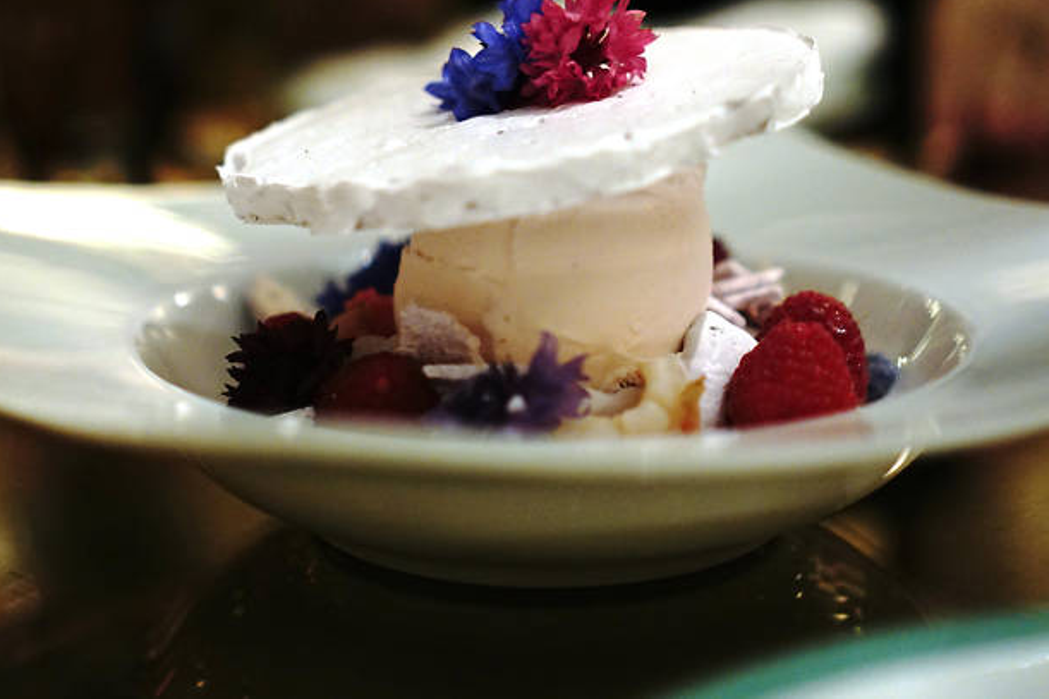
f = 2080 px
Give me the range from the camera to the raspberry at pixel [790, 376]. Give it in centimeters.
Around 33.0 centimeters.

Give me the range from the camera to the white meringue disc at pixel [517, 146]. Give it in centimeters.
Around 32.7 centimeters.

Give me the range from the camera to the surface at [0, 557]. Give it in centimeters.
Around 31.6 centimeters.

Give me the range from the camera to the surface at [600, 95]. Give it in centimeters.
Around 34.8 centimeters.

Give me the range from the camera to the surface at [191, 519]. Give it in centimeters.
Around 33.3 centimeters.

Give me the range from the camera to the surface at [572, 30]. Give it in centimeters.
Around 34.8 centimeters.

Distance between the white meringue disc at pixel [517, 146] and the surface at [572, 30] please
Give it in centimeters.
Around 3.1 centimeters.

